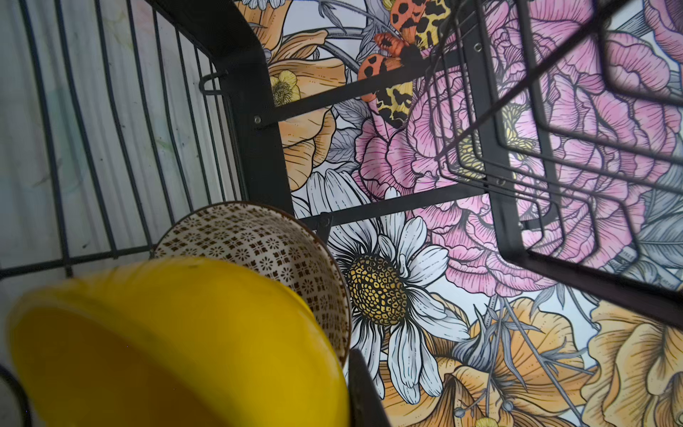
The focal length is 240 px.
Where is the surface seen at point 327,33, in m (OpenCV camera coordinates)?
(-0.009, -0.236, 0.312)

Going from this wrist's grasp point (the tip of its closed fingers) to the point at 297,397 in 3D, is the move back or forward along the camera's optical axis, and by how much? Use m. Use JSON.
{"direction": "back", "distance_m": 0.040}

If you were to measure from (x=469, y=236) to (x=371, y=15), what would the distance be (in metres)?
0.291

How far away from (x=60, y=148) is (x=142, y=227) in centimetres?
4.9

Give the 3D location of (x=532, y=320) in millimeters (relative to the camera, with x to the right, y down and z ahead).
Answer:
(260, 116, 314)

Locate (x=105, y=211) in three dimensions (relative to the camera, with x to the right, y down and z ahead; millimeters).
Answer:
(-122, -8, 127)

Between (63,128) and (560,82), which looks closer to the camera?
(63,128)

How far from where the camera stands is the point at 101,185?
0.127 m

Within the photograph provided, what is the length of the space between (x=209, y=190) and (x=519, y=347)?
0.415 m

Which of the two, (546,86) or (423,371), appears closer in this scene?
(546,86)

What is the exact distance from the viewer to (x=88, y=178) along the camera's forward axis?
12.2 cm

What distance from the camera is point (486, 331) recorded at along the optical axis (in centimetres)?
32.4

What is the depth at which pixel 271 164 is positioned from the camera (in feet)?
0.704

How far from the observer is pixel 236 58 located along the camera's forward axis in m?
0.210

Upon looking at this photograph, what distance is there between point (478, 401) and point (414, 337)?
12.3 centimetres

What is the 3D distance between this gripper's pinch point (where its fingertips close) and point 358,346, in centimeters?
29.0

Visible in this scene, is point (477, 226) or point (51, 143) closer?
point (51, 143)

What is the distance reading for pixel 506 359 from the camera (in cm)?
32.5

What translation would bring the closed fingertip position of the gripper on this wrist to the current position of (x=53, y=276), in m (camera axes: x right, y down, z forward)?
(-0.119, -0.031, 0.008)

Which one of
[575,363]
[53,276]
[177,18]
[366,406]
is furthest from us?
[575,363]

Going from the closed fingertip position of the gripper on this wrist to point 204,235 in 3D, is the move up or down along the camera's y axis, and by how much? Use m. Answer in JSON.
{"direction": "up", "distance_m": 0.046}

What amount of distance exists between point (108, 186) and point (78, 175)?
0.013m

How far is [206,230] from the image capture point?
0.129 metres

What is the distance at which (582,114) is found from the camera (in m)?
0.278

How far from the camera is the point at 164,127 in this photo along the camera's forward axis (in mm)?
172

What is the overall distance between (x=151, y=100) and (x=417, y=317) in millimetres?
360

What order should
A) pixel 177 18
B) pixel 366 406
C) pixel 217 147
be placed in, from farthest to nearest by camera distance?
pixel 217 147 → pixel 177 18 → pixel 366 406
